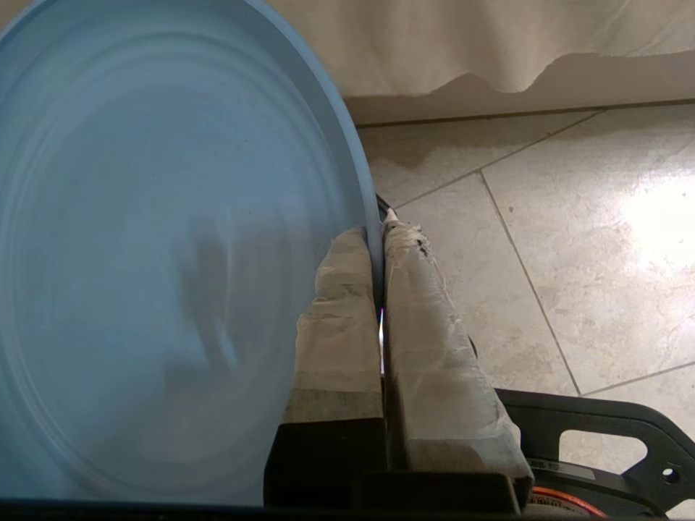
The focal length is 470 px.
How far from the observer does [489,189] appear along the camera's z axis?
2.117 ft

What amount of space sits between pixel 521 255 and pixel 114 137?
1.846 ft

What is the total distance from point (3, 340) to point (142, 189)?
0.088 metres

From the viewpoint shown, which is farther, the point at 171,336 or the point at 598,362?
the point at 598,362

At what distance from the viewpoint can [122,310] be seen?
182 mm

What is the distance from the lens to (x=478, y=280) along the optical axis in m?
0.657

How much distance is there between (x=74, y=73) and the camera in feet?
0.568

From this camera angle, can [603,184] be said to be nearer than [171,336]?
No

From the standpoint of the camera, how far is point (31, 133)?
181 mm

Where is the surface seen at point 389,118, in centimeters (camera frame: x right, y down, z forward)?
(5.6, -19.1, 62.7)

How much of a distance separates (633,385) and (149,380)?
61.3 centimetres

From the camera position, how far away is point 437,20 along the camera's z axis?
0.291 meters

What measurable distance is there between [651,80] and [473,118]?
0.217 meters

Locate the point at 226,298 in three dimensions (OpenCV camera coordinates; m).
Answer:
(-0.044, 0.014, 0.169)

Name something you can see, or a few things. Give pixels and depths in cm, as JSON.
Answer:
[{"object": "light-blue plate", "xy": [126, 274], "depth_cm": 18.2}]

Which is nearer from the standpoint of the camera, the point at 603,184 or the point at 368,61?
the point at 368,61

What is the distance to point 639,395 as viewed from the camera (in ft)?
1.940

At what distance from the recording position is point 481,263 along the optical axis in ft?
2.145
